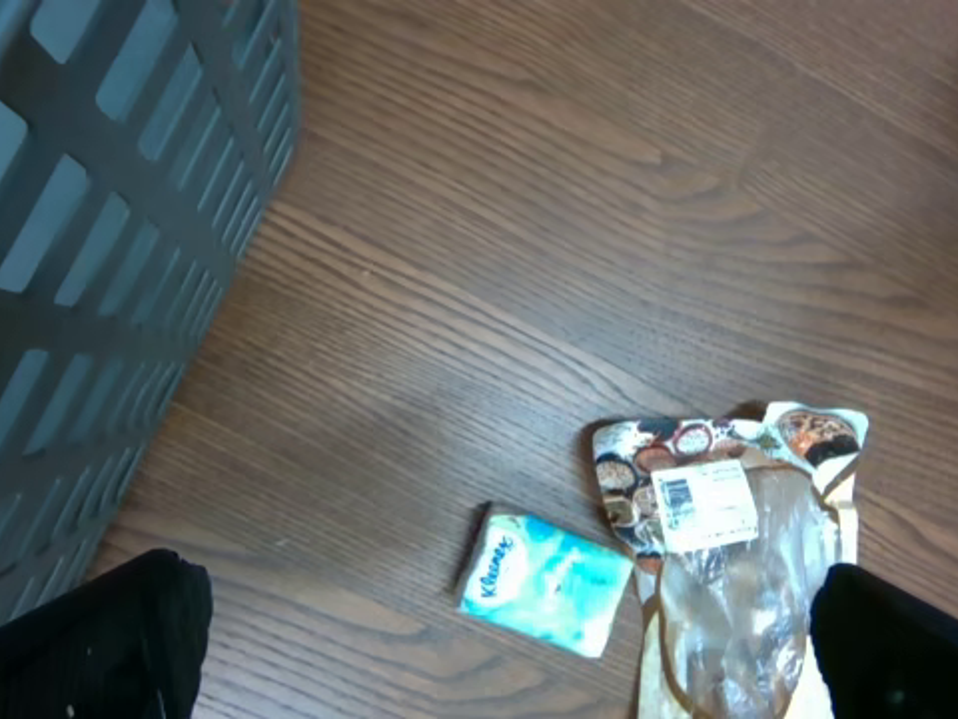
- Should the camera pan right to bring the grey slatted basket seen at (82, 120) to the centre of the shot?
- No
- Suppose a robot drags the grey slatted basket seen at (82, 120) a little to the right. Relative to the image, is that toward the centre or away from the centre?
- Toward the centre
